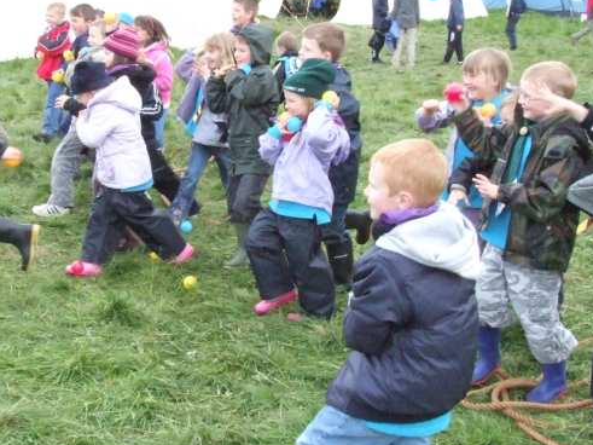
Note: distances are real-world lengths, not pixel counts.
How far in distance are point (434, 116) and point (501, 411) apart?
1.71 metres

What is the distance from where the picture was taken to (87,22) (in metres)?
9.97

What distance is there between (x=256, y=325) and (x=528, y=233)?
184 cm

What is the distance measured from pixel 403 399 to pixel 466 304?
0.39 m

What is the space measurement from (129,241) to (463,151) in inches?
108

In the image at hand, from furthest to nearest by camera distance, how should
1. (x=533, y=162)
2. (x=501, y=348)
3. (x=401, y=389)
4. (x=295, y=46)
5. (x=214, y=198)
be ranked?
1. (x=214, y=198)
2. (x=295, y=46)
3. (x=501, y=348)
4. (x=533, y=162)
5. (x=401, y=389)

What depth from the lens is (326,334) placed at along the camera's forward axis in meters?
5.76

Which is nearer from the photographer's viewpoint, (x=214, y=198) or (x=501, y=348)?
(x=501, y=348)

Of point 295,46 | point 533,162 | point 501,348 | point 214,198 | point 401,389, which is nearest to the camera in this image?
point 401,389

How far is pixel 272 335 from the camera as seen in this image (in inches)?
228

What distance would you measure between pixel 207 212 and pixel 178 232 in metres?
1.58

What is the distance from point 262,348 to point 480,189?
5.19 ft

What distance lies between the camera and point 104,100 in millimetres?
6628

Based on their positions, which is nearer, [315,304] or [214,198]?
[315,304]

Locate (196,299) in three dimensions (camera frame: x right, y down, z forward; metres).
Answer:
(-0.66, 0.50, 6.30)

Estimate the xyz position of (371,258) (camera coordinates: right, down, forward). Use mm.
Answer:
(256, 123, 3329)

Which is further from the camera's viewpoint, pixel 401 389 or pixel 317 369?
pixel 317 369

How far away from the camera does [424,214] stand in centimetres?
335

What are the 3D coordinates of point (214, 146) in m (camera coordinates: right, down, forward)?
(-0.65, -0.60, 7.67)

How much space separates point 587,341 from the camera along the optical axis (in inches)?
238

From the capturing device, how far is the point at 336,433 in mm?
3317

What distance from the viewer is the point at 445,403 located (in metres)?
3.30

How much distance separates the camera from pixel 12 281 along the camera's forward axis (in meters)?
6.43
